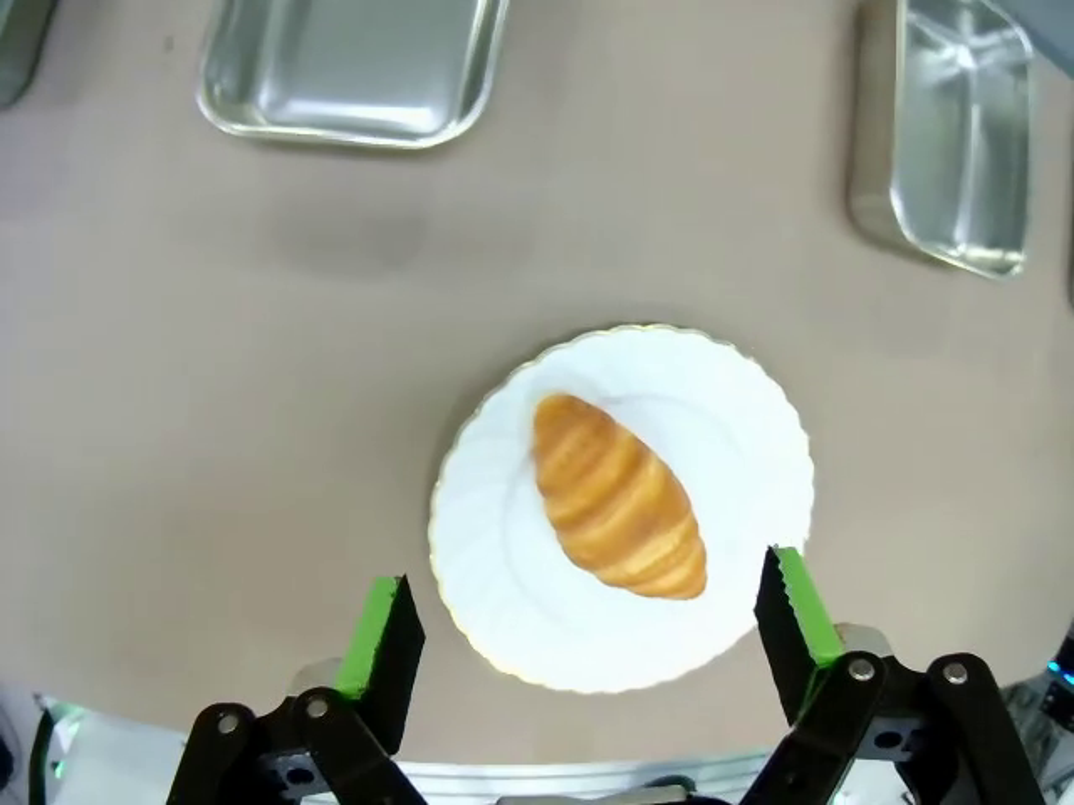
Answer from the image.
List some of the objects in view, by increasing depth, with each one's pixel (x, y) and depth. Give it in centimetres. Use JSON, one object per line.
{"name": "silver metal tray", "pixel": [411, 74], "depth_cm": 26.6}
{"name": "brown croissant", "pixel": [616, 510], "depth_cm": 29.0}
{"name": "silver metal tray", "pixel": [942, 160], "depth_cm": 31.9}
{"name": "white plate", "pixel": [727, 430], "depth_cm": 32.9}

